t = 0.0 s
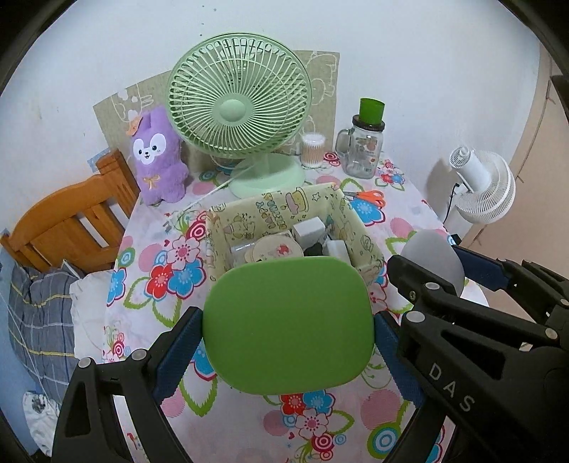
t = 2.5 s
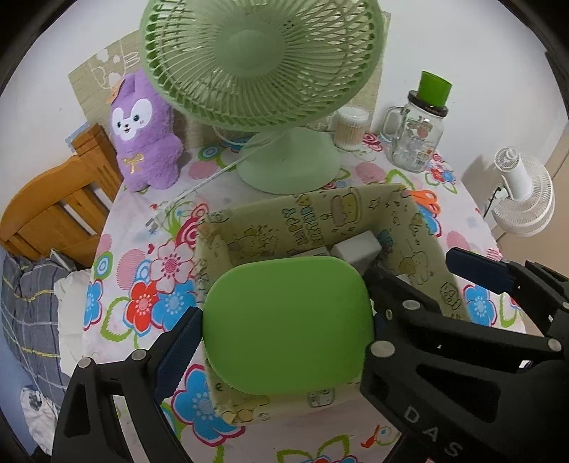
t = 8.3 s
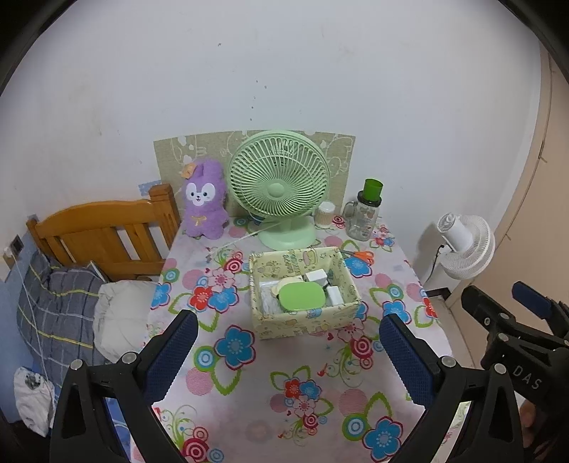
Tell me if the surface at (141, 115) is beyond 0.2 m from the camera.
Yes

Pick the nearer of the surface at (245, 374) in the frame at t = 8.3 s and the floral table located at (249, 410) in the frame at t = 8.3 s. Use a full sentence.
The surface at (245, 374) in the frame at t = 8.3 s and the floral table located at (249, 410) in the frame at t = 8.3 s differ in depth, and the closer of them is the floral table located at (249, 410) in the frame at t = 8.3 s.

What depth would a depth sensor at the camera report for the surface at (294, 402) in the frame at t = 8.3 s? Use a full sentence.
The surface at (294, 402) in the frame at t = 8.3 s lies at roughly 0.32 m from the camera.

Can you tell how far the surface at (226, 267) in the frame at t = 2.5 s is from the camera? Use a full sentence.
The camera is separated from the surface at (226, 267) in the frame at t = 2.5 s by 0.20 m.

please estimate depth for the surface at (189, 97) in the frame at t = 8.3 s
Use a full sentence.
In camera coordinates, the surface at (189, 97) in the frame at t = 8.3 s has a depth of 0.43 m.

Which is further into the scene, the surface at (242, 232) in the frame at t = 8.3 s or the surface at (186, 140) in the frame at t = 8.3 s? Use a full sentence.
As for the surface at (242, 232) in the frame at t = 8.3 s and the surface at (186, 140) in the frame at t = 8.3 s, the farther away is the surface at (242, 232) in the frame at t = 8.3 s.

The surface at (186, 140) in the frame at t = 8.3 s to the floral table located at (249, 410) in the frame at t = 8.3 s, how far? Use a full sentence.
The floral table located at (249, 410) in the frame at t = 8.3 s lies at a distance from the surface at (186, 140) in the frame at t = 8.3 s of about 0.67 m.

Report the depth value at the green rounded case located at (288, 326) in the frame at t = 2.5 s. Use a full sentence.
From the lens, the green rounded case located at (288, 326) in the frame at t = 2.5 s is about 0.10 m away.

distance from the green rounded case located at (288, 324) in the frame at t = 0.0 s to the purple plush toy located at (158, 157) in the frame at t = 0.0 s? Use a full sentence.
Measured in 3D, the distance from the green rounded case located at (288, 324) in the frame at t = 0.0 s to the purple plush toy located at (158, 157) in the frame at t = 0.0 s is 0.45 m.

